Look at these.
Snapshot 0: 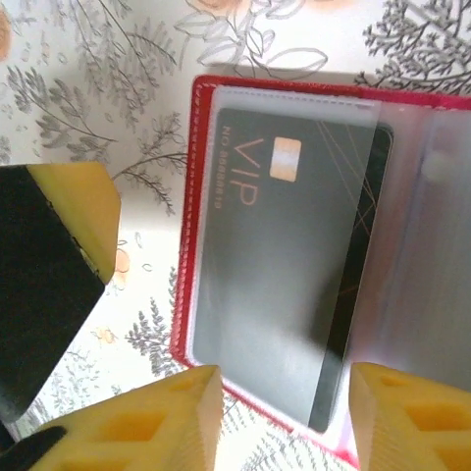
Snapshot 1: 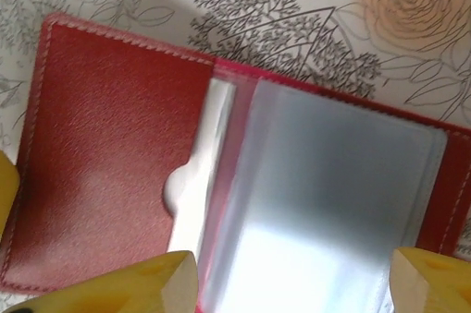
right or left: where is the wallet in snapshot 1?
right

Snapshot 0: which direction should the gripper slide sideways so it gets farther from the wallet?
left

